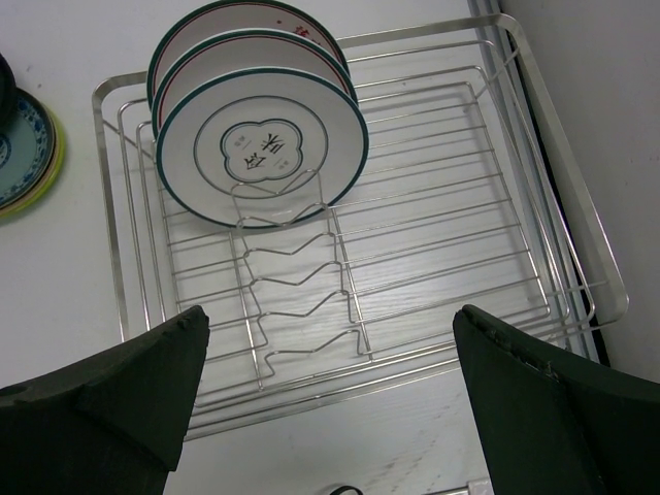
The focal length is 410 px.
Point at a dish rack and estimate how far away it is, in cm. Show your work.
Pixel: (331, 308)
Edges: (113, 266), (578, 171)
Apparent size = √((578 − 113)² + (266 − 171)²) = 475 px
Real size ≈ 43.6 cm
Depth = focal length × real size ÷ apparent size = 410 × 43.6 ÷ 475 = 37.6 cm
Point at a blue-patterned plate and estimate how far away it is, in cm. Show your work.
Pixel: (28, 133)
Edges: (27, 93), (27, 192)
Apparent size = 192 − 93 = 99 px
Real size ≈ 10.5 cm
Depth = focal length × real size ÷ apparent size = 410 × 10.5 ÷ 99 = 43.5 cm
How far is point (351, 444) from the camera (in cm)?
38.9
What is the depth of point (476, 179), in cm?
45.7
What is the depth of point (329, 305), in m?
0.418
